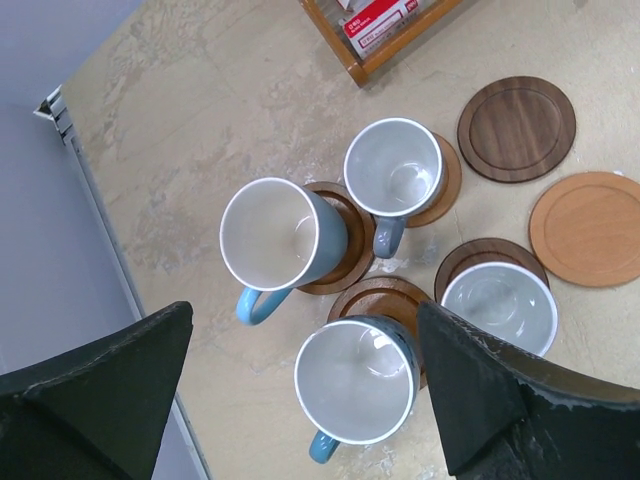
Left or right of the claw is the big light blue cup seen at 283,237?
The big light blue cup seen at 283,237 is positioned to the gripper's left.
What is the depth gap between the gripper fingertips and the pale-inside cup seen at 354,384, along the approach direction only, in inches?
The forward offset of the pale-inside cup seen at 354,384 from the gripper's fingertips along the tool axis is 2.0 in.
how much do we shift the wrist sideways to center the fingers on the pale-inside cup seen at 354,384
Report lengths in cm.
The lateral move that lines the hand up with the pale-inside cup seen at 354,384 is 3.3 cm right.
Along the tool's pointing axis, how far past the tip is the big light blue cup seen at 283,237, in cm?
Along the tool axis, the big light blue cup seen at 283,237 sits beyond the tool tip by 17.0 cm.
